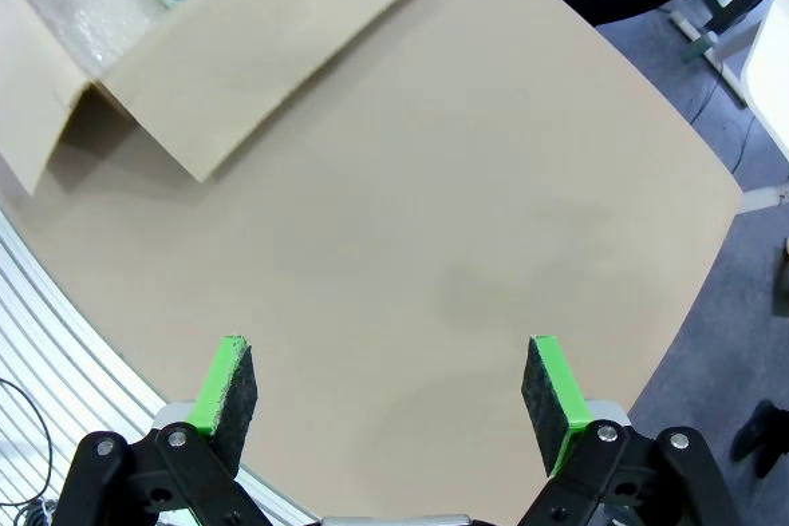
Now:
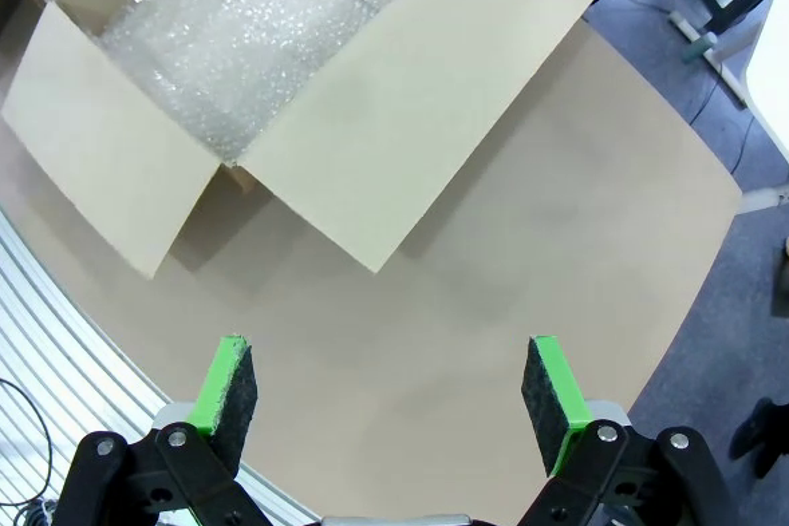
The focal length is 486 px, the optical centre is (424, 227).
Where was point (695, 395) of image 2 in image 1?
[696, 395]
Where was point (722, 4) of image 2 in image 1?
[723, 3]
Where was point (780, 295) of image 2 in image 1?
[781, 294]
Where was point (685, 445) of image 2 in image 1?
on the gripper
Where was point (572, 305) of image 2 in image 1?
[572, 305]
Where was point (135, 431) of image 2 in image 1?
[135, 431]
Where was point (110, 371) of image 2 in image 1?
[110, 370]
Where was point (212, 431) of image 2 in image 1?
on the gripper
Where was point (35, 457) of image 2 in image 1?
[35, 456]
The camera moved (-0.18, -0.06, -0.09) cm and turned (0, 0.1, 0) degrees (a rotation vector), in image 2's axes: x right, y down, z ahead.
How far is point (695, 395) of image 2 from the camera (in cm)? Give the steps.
Same point in image 1: (696, 395)
Lens distortion: too large to triangulate
Estimated depth ~ 148.6 cm
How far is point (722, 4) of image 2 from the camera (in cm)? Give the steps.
Same point in image 1: (723, 3)
Lens distortion: too large to triangulate
Estimated depth ~ 173.4 cm
